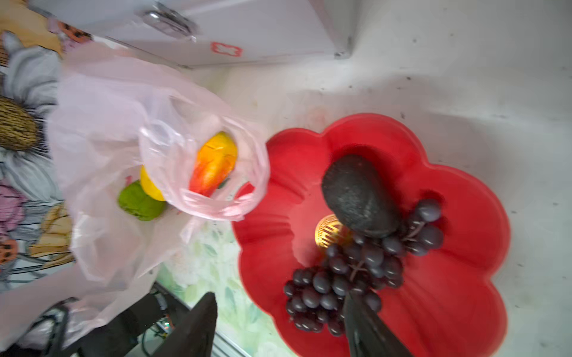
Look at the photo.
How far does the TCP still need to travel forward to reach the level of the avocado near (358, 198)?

0.084 metres

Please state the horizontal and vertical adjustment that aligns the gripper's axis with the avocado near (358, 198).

0.064 metres right, 0.004 metres up

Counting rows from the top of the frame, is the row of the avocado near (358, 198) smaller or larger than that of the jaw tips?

smaller

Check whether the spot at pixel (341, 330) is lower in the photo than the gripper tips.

yes

